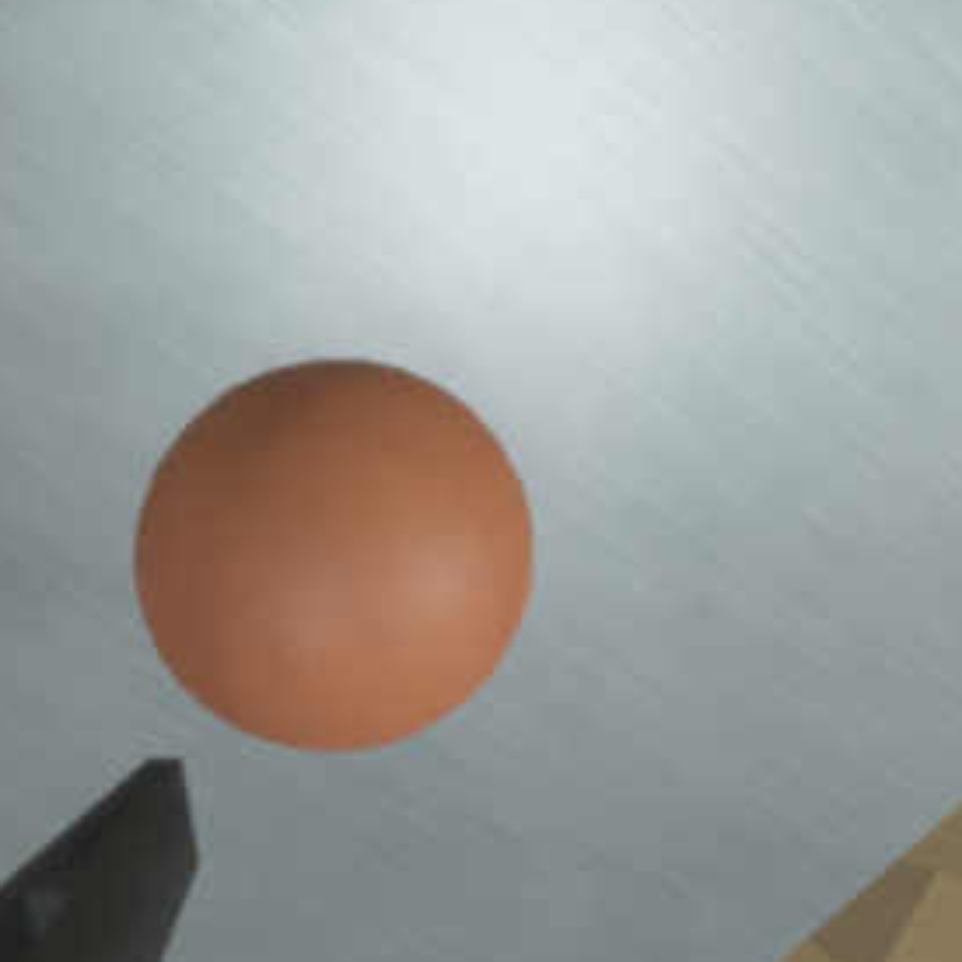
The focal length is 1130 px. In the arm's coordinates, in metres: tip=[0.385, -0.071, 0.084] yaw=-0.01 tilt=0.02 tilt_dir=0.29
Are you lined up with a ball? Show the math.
Ball: pixel (334, 554)
Going straight down, the gripper lands at: (654, 402)
Error right in the picture: about -0.050 m
Error up in the picture: about 0.000 m
Picture right, in the arm's axes = (cos(yaw), sin(yaw)) = (cos(-0.01), sin(-0.01)) = (1.000, -0.010)
Picture up, in the arm's axes = (-sin(yaw), cos(yaw)) = (0.010, 1.000)
Move = error right * picture right + error up * picture up = -0.050 * (1.000, -0.010) + 0.000 * (0.010, 1.000) = (-0.050, 0.001) m
Target = tip + move = (0.385, -0.071) + (-0.050, 0.001) = (0.335, -0.070) m
Length of the move = sqrt((-0.050)^2 + 0.001^2) = 0.050 m
Lined up (within 0.02 m)? 0.050 >= 0.02, so no
